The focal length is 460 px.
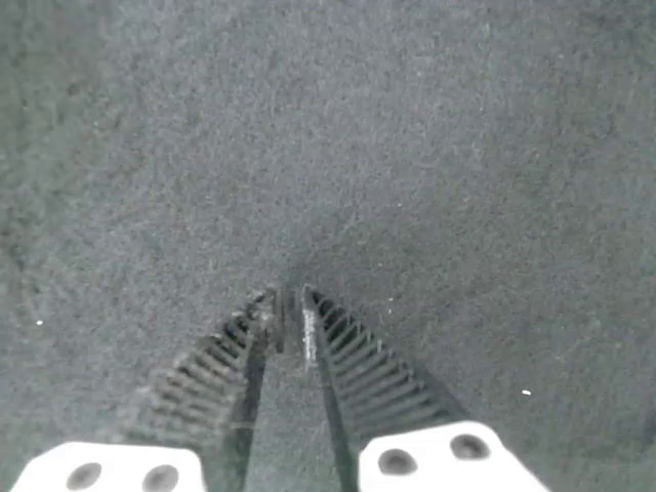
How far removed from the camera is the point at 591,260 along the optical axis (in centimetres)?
13.3

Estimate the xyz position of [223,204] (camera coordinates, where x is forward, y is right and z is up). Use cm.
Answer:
(12.5, -3.1, 1.1)

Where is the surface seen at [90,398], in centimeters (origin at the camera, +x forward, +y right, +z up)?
(13.3, -7.1, -4.4)

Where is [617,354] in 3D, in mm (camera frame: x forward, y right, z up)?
(138, 83, -32)

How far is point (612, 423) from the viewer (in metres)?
0.142

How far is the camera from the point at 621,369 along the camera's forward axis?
0.139m

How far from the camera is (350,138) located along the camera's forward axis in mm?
124

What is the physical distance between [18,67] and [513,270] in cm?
14.3

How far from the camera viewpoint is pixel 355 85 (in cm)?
12.1

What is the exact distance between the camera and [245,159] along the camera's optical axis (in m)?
0.124

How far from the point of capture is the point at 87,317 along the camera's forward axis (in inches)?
5.13

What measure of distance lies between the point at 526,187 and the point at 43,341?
142mm

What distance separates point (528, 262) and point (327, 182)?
6.1 cm

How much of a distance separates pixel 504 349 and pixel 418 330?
0.086ft

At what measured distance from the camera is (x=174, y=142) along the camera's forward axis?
123 mm

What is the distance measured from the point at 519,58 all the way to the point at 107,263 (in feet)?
0.406

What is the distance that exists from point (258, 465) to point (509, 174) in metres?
0.112

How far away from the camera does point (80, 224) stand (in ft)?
0.414
